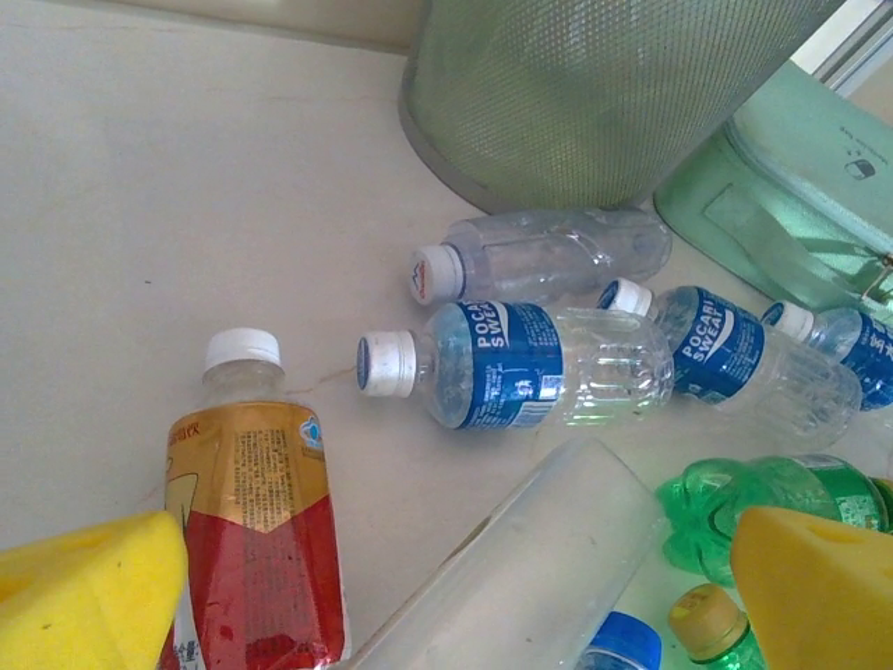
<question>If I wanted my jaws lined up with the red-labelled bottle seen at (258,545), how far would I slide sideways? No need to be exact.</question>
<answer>6 cm left.</answer>
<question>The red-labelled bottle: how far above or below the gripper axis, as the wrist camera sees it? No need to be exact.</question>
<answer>6 cm down.</answer>
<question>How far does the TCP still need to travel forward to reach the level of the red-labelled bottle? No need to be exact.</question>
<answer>6 cm.</answer>
